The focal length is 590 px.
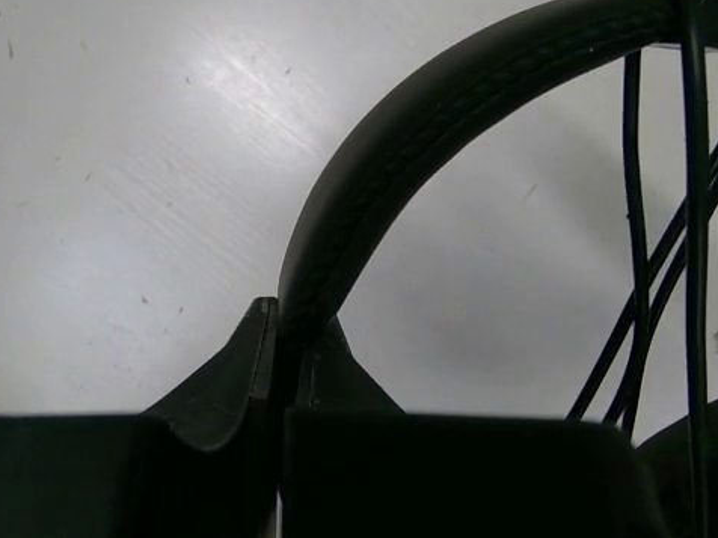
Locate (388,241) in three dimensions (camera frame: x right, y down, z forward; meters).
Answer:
(0.019, -0.018, 0.393)

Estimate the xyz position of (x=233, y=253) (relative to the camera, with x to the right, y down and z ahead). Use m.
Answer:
(-0.084, -0.010, 0.391)

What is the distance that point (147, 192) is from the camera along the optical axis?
1.250 ft

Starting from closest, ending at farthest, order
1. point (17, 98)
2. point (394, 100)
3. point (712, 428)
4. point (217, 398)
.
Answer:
point (217, 398)
point (394, 100)
point (712, 428)
point (17, 98)

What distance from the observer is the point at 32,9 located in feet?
1.166

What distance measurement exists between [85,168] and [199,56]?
0.105m

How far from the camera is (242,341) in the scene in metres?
0.114

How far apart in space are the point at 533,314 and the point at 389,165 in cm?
32.8

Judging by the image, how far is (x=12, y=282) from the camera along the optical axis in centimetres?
39.0

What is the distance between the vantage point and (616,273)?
0.403m

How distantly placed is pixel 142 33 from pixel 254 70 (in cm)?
7.4

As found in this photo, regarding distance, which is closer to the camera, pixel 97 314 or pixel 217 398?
pixel 217 398

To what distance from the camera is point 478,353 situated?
0.411 m

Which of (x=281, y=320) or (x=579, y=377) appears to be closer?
(x=281, y=320)

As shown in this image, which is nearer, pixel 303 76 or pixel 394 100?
pixel 394 100

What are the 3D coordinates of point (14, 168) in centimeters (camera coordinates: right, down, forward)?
(-22.8, -6.7, 37.4)

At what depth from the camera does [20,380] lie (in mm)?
405

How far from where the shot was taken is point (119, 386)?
408 mm

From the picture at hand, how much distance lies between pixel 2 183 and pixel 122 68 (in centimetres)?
11.3

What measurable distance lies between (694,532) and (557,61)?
134 millimetres

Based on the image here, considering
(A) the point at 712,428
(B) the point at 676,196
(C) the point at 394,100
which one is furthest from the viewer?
(B) the point at 676,196

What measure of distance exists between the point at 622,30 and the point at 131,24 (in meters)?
0.341

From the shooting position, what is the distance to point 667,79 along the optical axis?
378 mm
